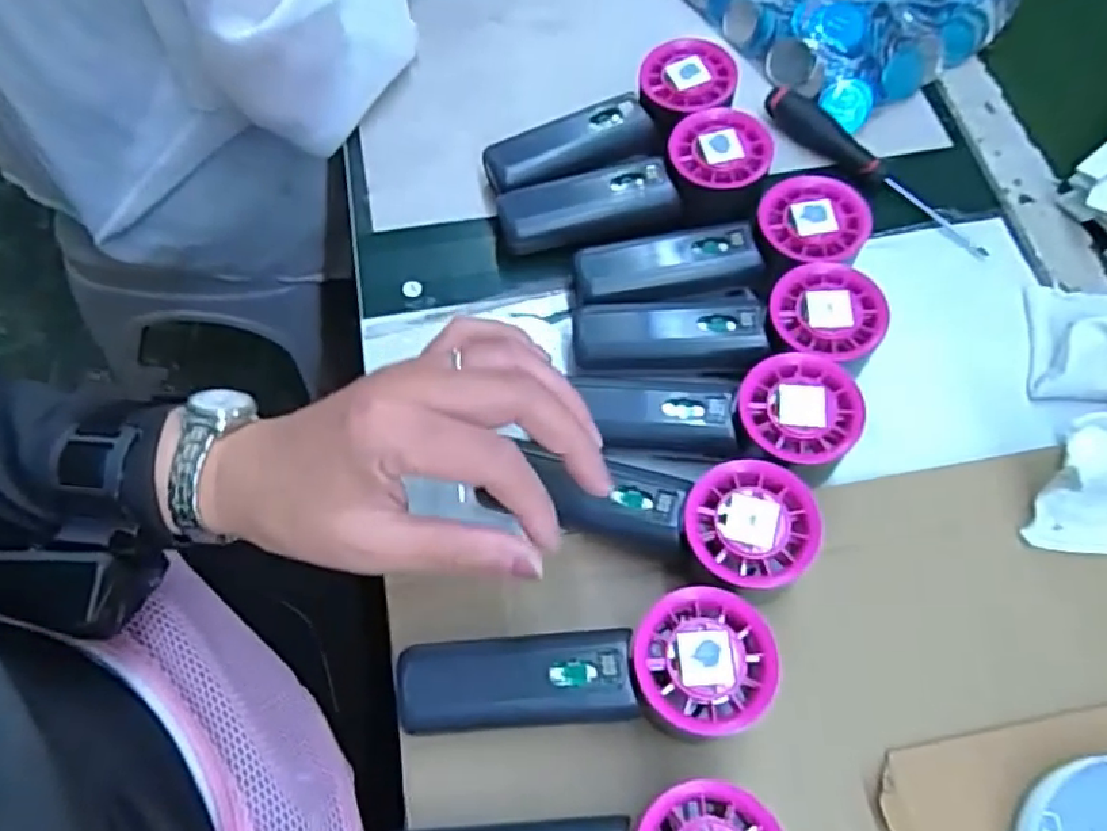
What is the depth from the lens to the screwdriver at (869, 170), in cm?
49.7
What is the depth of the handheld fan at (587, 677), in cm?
34.3
